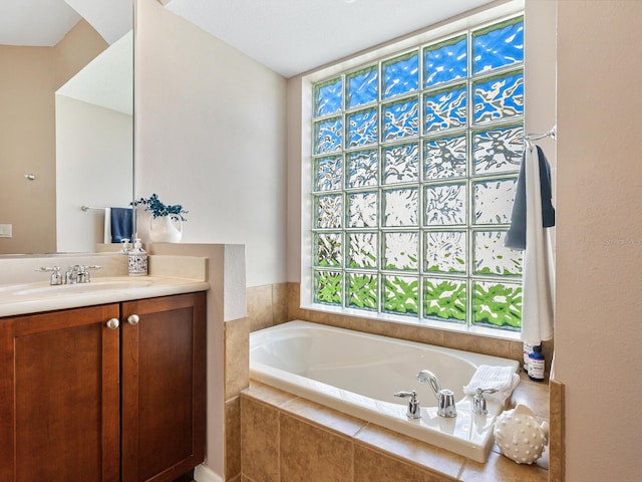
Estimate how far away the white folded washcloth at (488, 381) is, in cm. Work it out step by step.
Edges: (464, 386), (516, 386)
Actual size ≈ 23.0 cm
Size in the image = 516 - 464 = 52 px
Focal length ≈ 330 px
Distance = focal length × actual size / size in the image = 330 × 23.0 / 52 = 146.0 cm
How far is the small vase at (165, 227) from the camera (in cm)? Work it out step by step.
Edges: (148, 228), (182, 228)
Actual size ≈ 18.3 cm
Size in the image = 182 - 148 = 34 px
Distance = focal length × actual size / size in the image = 330 × 18.3 / 34 = 177.6 cm
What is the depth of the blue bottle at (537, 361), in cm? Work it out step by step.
Edges: (536, 345), (536, 381)
Actual size ≈ 17.3 cm
Size in the image = 381 - 345 = 36 px
Distance = focal length × actual size / size in the image = 330 × 17.3 / 36 = 158.6 cm
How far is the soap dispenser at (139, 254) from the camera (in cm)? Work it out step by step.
Edges: (138, 238), (138, 276)
Actual size ≈ 19.9 cm
Size in the image = 276 - 238 = 38 px
Distance = focal length × actual size / size in the image = 330 × 19.9 / 38 = 172.8 cm
